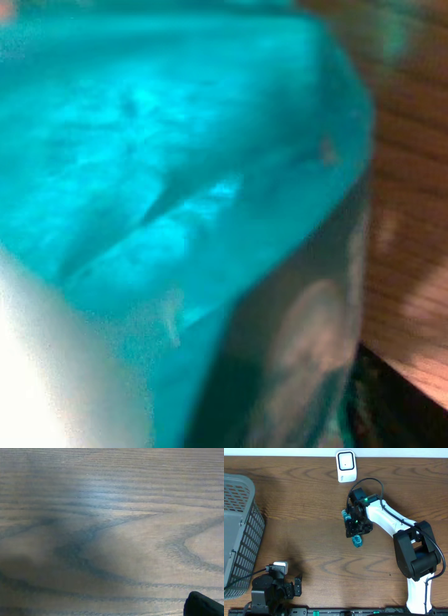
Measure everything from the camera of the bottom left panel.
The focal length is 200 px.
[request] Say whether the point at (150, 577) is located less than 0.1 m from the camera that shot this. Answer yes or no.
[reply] No.
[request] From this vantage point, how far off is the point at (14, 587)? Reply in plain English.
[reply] Roughly 0.158 m from the viewpoint.
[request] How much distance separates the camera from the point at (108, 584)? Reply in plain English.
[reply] The depth is 0.181 m.
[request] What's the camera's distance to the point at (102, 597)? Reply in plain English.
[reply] Around 0.176 m.
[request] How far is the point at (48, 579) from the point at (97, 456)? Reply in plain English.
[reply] It comes to 0.140 m.
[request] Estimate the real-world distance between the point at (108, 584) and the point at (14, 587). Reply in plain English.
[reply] Approximately 0.082 m.
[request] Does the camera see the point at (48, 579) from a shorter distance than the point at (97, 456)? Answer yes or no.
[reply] Yes.
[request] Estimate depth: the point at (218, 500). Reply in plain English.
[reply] The camera is 0.246 m from the point at (218, 500).
